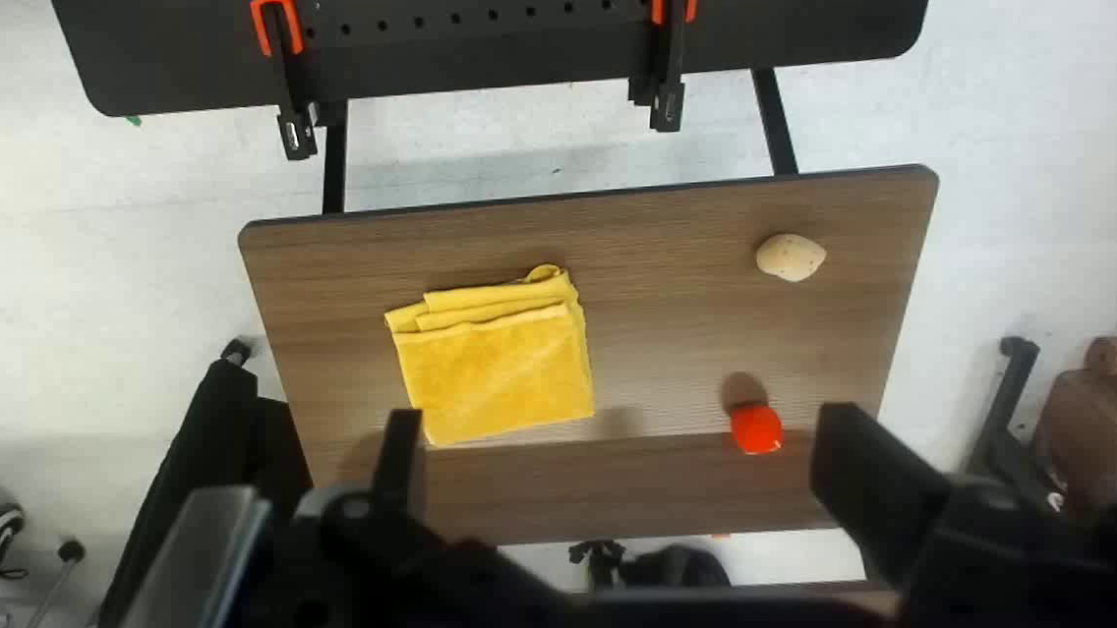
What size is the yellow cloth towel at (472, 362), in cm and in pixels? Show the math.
True span ≈ 18.6 cm
Opposite edges: (404, 379), (584, 336)
Apparent span = √((584 - 404)² + (379 - 336)²) = 185 px
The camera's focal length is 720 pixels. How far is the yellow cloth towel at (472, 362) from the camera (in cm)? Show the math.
Distance from the camera = focal length · true span / apparent span = 720 · 18.6 / 185 = 72.4 cm
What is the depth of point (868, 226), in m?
0.647
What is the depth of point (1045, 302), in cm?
142.2
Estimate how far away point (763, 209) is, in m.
0.642
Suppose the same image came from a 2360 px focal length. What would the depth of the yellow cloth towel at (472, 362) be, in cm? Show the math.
Distance from the camera = focal length · true span / apparent span = 2360 · 18.6 / 185 = 237.3 cm
